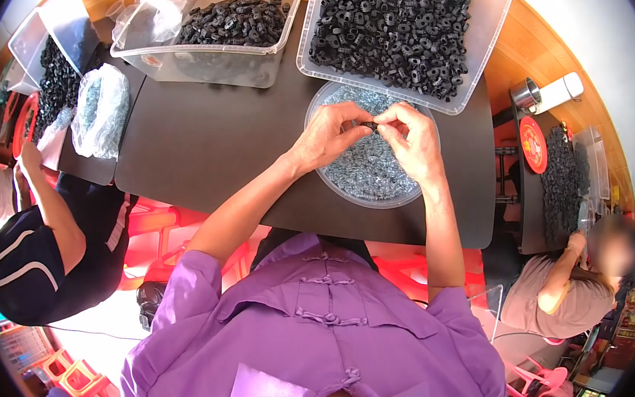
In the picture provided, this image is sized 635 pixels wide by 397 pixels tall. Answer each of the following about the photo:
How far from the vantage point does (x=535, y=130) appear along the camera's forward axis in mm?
466

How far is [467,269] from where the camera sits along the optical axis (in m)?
0.965

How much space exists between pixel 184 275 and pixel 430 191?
1.075ft

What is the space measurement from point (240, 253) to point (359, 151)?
0.814 meters

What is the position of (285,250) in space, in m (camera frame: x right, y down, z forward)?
(-0.072, 0.119, 0.522)

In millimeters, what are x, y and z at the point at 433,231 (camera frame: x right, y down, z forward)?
(168, 49, 306)

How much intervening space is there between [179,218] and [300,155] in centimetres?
103.8

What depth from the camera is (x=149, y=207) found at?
913mm

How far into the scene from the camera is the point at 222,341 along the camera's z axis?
0.179 metres

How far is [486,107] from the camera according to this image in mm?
436

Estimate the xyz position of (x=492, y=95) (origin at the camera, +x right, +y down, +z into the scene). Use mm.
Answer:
(601, -341, 571)

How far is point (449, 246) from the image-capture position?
11.52 inches

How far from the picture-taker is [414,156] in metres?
0.261

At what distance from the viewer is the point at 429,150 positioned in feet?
0.830

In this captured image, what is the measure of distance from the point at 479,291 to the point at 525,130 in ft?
2.076

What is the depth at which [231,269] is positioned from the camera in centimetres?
85.5

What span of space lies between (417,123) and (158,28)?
0.582 m
